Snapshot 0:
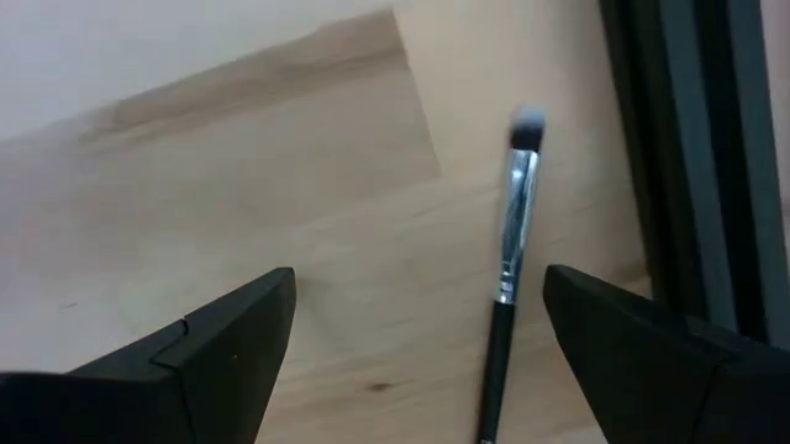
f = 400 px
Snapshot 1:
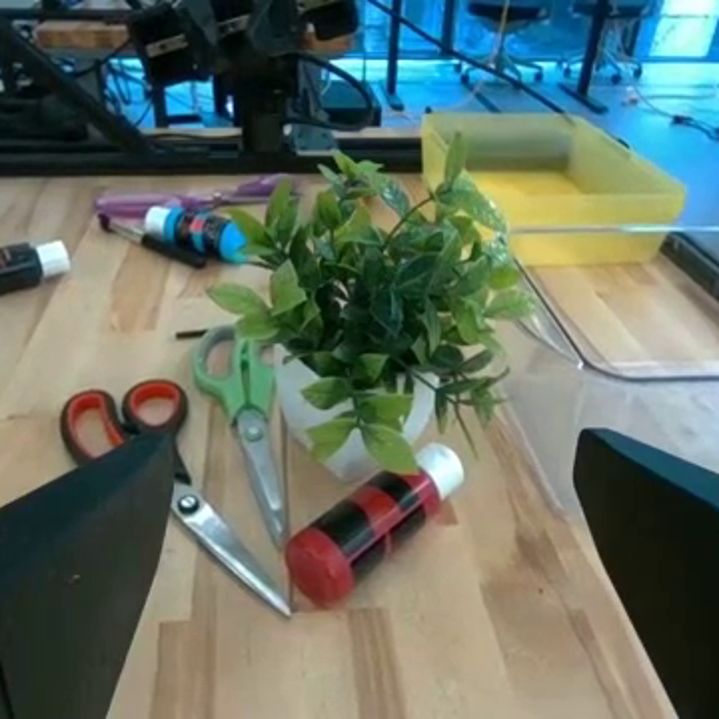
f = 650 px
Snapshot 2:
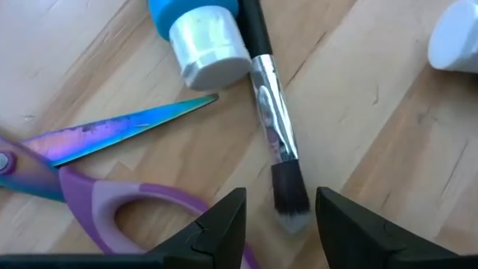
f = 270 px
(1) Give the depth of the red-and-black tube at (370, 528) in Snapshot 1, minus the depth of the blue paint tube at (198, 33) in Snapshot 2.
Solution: 200 millimetres.
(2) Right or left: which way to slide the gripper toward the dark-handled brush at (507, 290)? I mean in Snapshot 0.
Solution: Right.
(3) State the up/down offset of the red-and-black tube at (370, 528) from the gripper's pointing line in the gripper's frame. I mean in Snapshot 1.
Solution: Down 120 millimetres.
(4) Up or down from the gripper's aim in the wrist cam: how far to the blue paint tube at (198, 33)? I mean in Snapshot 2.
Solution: Up 62 millimetres.
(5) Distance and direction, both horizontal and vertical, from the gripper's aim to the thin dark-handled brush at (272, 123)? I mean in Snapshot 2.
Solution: Left 4 millimetres and up 28 millimetres.
